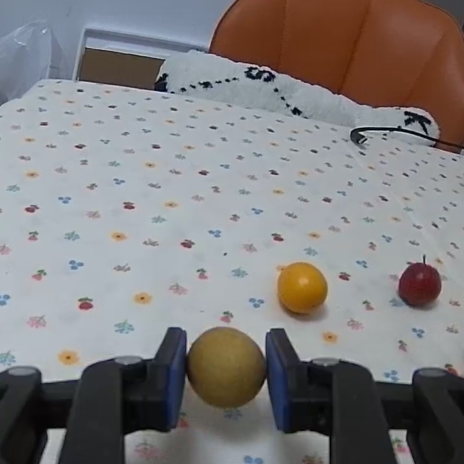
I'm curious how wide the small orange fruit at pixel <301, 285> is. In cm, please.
approximately 2.4cm
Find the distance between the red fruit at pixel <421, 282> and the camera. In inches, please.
approximately 9.8in
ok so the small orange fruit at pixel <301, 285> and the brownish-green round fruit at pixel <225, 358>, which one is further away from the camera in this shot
the small orange fruit
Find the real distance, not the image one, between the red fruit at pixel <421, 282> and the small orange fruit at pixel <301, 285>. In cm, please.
approximately 7.5cm
